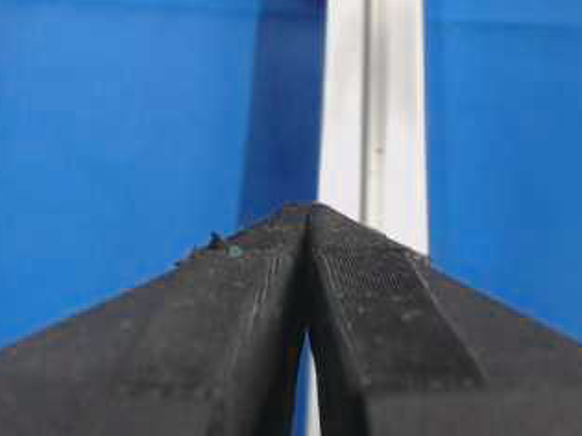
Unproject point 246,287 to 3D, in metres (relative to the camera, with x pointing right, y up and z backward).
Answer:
(-0.004, -0.007, -0.111)

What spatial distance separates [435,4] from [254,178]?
99 mm

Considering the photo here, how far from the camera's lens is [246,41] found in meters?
0.39

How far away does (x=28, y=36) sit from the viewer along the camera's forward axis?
1.283ft

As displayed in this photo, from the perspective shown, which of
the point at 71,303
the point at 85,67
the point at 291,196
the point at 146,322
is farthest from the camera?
the point at 85,67

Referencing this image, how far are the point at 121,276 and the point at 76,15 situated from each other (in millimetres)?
106

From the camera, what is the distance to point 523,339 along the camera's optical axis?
0.299 feet

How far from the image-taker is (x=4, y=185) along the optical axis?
1.166 feet

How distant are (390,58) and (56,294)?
124mm

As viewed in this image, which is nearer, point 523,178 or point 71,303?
point 71,303

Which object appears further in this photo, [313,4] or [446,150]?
[313,4]

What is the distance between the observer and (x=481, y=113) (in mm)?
380

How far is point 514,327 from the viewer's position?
9.4cm

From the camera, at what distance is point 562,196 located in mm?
362

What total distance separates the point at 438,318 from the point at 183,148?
10.81 inches

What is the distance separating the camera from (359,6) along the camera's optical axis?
1.238 feet

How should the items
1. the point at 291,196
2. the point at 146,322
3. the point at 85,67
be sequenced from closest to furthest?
1. the point at 146,322
2. the point at 291,196
3. the point at 85,67

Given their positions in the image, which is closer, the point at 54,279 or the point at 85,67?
the point at 54,279

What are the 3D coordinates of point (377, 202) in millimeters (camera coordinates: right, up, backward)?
(25, 4, -336)

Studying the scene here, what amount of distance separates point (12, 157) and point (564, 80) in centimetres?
18.1

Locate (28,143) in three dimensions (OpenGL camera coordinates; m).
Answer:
(-0.082, 0.023, -0.365)

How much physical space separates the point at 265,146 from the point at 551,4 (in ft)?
0.39

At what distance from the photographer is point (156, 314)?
3.89 inches
